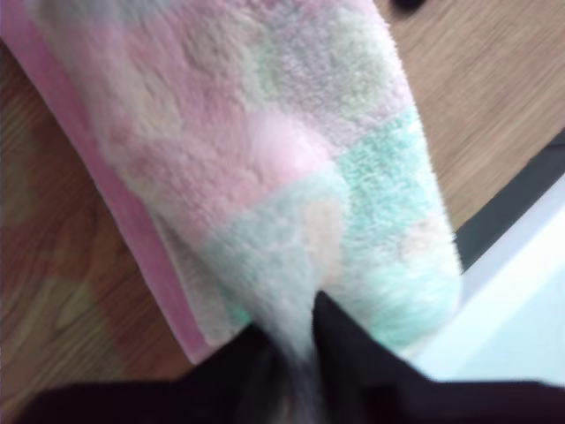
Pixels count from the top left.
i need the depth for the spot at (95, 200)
16.8 centimeters
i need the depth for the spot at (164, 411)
5.4 centimeters
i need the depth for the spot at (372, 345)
9.3 centimeters
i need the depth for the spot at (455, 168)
19.1 centimeters
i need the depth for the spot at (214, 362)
8.7 centimeters
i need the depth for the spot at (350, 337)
9.7 centimeters
